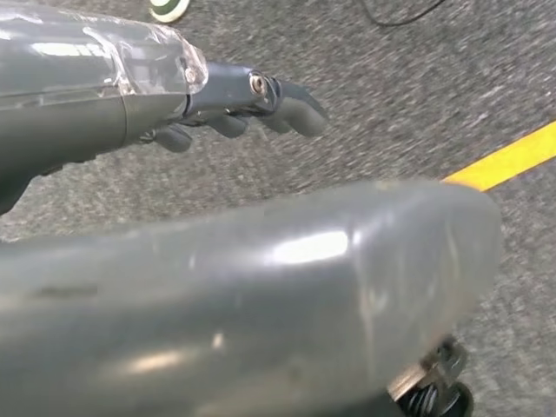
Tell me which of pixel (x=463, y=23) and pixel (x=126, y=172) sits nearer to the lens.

Pixel (x=463, y=23) is closest.

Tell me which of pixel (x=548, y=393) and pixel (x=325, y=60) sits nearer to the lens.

Pixel (x=548, y=393) is closest.

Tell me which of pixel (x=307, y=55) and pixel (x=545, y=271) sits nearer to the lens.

Pixel (x=545, y=271) is closest.

